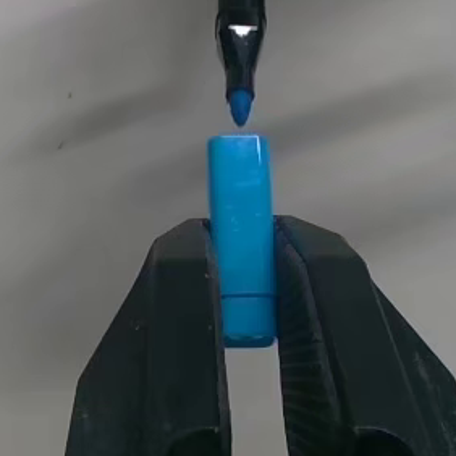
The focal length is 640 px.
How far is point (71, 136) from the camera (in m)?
0.231
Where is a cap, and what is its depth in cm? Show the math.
Pixel: (238, 233)
Endpoints: (237, 136), (247, 346)
Span in pixels = √((247 - 237)² + (346 - 136)²) = 210 px
Actual span ≈ 3.2 cm
Distance from the camera = focal length × actual span / span in pixels = 640 × 3.2 / 210 = 9.8 cm
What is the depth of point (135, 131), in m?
0.220
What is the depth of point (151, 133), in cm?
21.7
